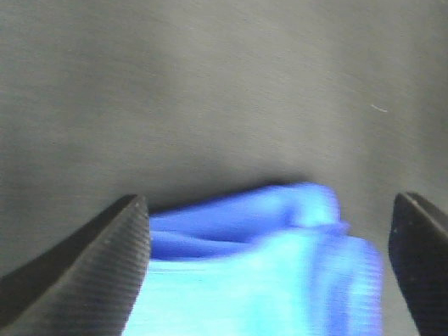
fingertip approach offset of the towel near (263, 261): 12.2 cm
Image up/down needed from the gripper's centerline for the towel: Down
